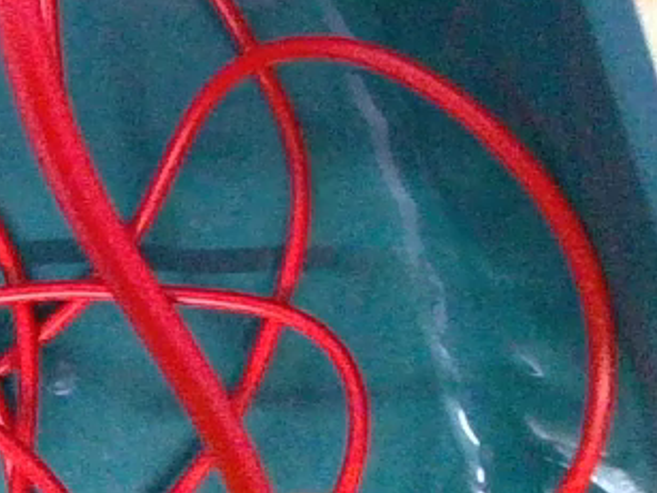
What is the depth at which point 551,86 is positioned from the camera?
0.100 metres

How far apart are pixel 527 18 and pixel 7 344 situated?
100 millimetres

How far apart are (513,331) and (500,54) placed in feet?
0.162

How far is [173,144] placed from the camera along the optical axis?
0.453 ft

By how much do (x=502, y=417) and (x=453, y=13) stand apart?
73 millimetres

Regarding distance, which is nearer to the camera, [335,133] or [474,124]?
[474,124]

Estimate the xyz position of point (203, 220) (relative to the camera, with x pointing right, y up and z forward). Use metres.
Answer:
(-0.022, 0.005, 0.145)

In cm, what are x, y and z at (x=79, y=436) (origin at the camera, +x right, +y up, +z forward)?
(-4.4, -3.3, 14.5)

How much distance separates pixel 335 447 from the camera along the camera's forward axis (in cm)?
15.3

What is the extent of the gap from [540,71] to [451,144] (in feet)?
0.112

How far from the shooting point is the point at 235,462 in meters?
0.066

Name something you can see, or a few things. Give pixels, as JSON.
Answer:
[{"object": "looped red cable", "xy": [35, 62]}]

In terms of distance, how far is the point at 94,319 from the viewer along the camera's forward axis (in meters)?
0.143

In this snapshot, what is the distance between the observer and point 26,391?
138 millimetres

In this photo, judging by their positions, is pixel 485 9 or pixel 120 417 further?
pixel 120 417

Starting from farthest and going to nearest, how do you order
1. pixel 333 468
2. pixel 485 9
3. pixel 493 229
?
pixel 333 468 > pixel 493 229 > pixel 485 9

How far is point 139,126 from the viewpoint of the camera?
0.464ft

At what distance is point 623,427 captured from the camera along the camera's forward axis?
0.115m
